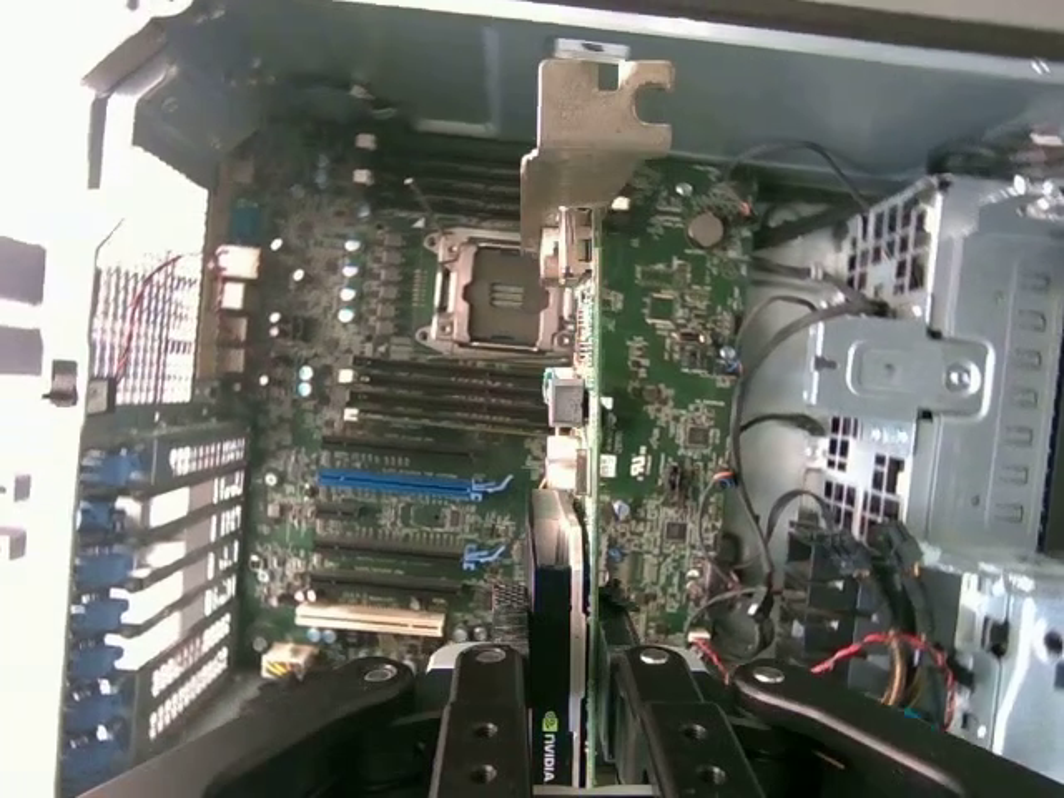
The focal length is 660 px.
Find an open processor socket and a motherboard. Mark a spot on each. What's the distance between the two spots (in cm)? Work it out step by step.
Open processor socket: pixel (482, 298), depth ≈ 38.6 cm
Motherboard: pixel (665, 364), depth ≈ 39.2 cm
Gap in the image plane ≈ 11.6 cm
Depth gap = 39.2 - 38.6 = 0.6 cm
Straight-line distance = √(gap in the image plane² + depth gap²) = √(11.6² + 0.6²) = 11.6 cm
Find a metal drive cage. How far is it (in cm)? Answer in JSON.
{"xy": [931, 383], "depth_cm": 31.4}
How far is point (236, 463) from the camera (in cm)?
36.8
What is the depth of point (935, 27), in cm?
24.4
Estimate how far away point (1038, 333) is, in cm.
31.4
